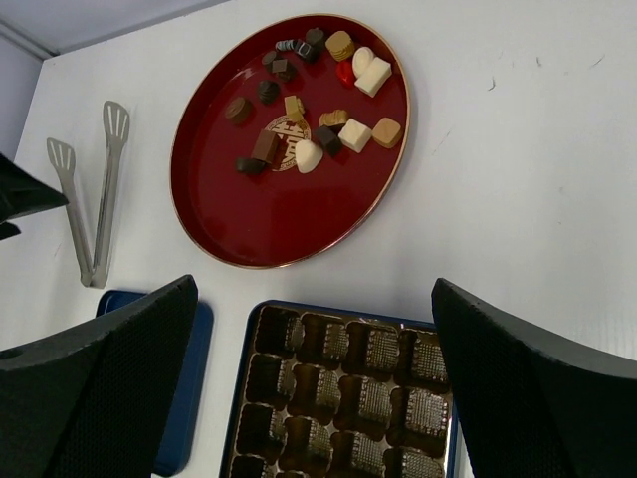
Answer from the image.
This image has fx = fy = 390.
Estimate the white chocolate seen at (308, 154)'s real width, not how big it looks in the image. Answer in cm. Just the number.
2.9
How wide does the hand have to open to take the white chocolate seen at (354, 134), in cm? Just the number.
3.0
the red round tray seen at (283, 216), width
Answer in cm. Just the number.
29.7
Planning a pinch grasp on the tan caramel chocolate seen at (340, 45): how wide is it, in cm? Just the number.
3.0
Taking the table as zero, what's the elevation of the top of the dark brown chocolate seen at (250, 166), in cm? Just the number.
2.9
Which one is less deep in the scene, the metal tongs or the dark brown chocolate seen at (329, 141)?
dark brown chocolate
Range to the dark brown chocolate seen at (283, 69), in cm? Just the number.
44.6
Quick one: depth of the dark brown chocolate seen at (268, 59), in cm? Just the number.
46.7
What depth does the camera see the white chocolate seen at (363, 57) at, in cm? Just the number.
41.2
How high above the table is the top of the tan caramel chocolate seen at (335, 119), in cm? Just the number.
2.3
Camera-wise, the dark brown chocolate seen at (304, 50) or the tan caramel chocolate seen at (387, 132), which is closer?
tan caramel chocolate
